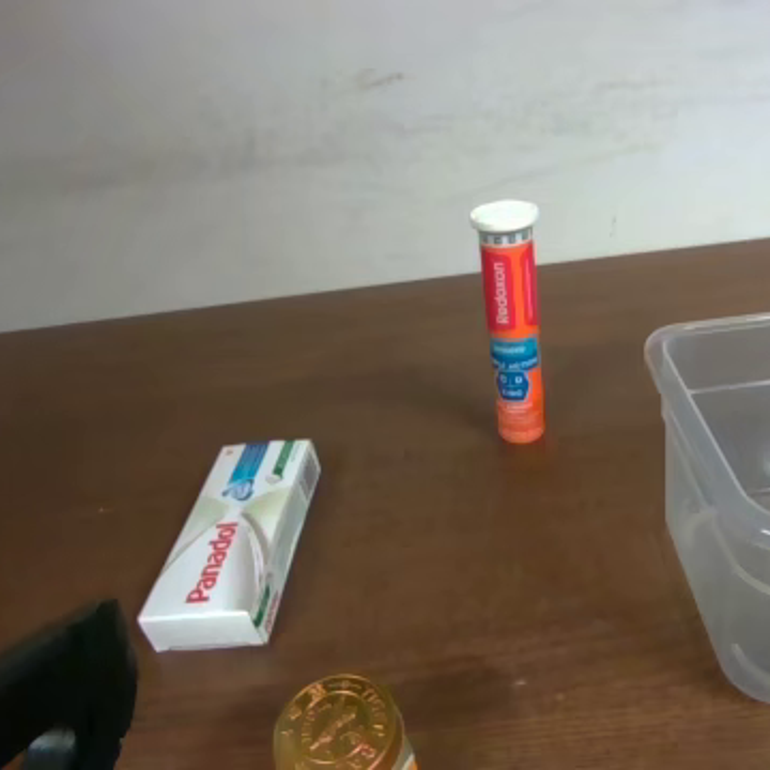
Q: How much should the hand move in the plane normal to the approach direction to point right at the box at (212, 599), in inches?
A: 4.4 in to the left / 5.5 in down
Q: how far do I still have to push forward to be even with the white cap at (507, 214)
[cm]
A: Approx. 27.3 cm
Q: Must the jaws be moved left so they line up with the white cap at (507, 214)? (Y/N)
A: N
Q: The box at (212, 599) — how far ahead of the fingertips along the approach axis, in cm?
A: Approx. 15.4 cm
